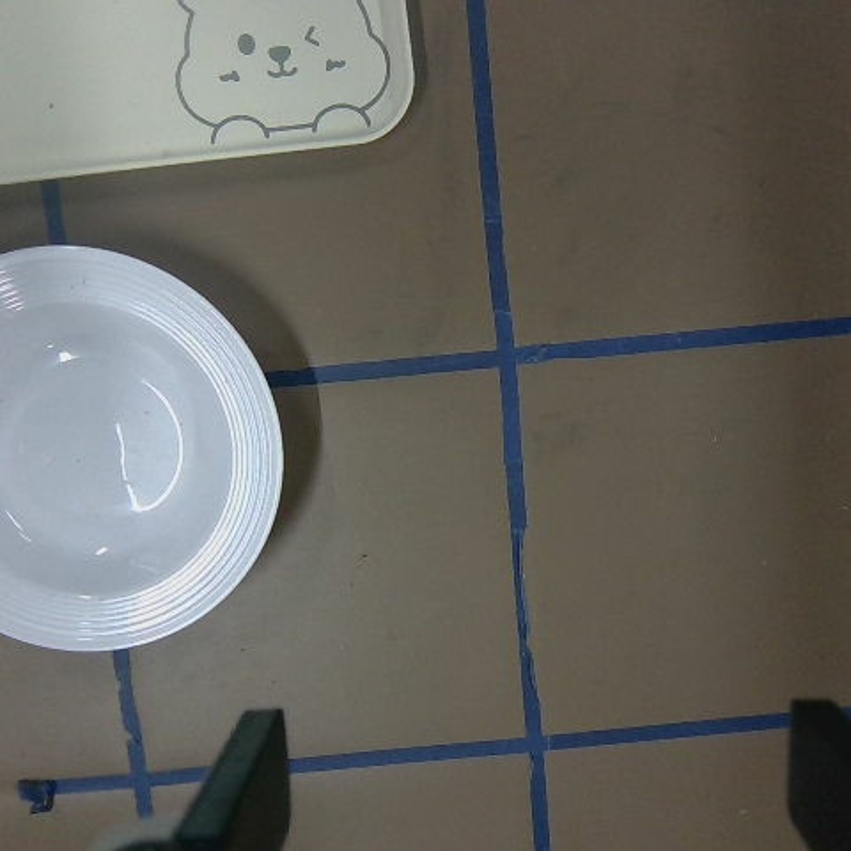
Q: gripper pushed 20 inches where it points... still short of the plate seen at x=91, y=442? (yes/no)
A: No.
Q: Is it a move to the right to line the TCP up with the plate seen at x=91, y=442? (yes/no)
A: No.
